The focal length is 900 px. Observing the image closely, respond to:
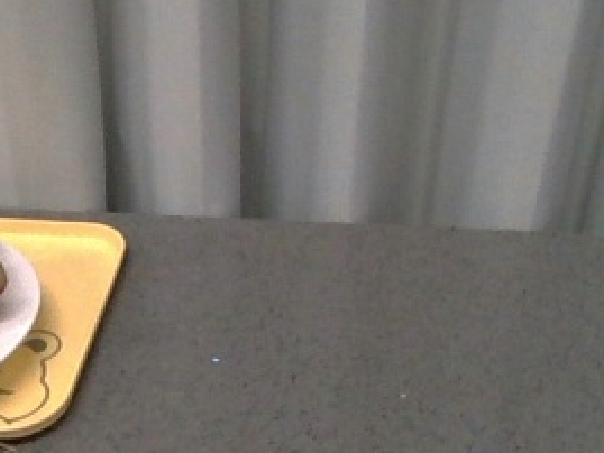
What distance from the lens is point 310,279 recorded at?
66.1 centimetres

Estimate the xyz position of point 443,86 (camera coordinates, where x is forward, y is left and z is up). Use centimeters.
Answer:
(72.0, -11.0, 11.0)

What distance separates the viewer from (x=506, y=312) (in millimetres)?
633

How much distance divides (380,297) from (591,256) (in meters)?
0.178

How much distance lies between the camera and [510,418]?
0.534 m

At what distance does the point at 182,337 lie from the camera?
58.7 cm

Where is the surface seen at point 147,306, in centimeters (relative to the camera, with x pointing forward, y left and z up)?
(61.7, 10.8, -5.6)

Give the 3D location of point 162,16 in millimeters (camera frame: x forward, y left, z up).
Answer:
(661, 104, 156)

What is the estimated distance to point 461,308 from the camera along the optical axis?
0.633 metres

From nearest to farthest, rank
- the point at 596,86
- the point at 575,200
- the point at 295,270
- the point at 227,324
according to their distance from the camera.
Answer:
the point at 227,324, the point at 295,270, the point at 596,86, the point at 575,200

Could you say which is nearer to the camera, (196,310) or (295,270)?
(196,310)

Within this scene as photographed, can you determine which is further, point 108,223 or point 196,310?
point 108,223

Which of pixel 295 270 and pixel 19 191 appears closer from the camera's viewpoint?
pixel 295 270

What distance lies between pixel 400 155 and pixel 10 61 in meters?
0.319

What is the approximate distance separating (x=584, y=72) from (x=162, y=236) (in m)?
0.343

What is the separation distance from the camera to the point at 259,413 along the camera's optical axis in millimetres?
525

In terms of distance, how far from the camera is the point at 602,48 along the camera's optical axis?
69.8 centimetres

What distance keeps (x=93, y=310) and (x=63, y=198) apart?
15.7cm

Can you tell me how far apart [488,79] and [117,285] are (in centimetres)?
32.1

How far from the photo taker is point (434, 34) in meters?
0.700

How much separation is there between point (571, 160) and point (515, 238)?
7.8 centimetres

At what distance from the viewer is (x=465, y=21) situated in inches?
27.26

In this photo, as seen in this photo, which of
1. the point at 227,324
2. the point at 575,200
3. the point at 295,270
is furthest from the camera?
the point at 575,200
